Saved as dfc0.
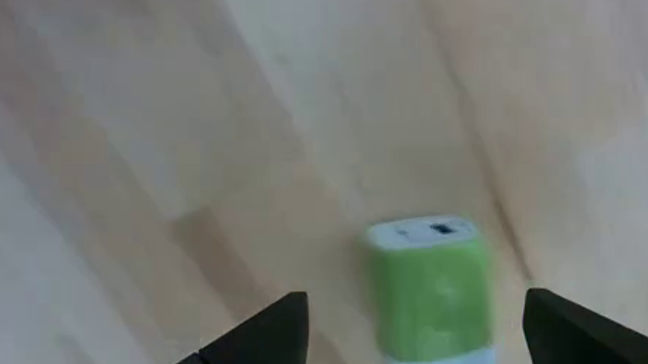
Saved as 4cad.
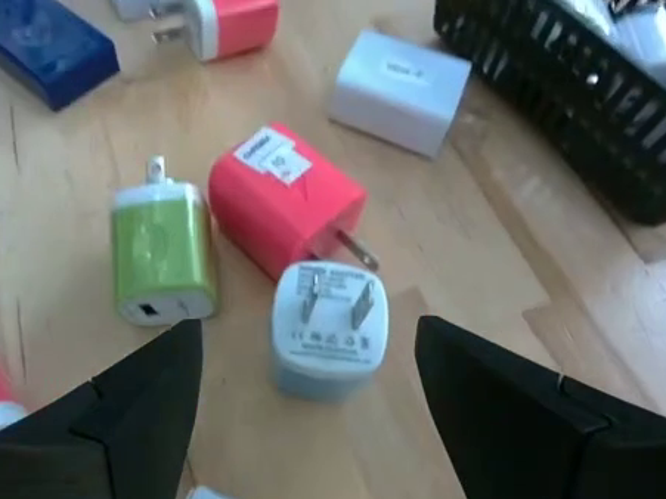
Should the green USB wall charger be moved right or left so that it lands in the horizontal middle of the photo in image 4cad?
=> Right
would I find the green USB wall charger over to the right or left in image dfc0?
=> Right
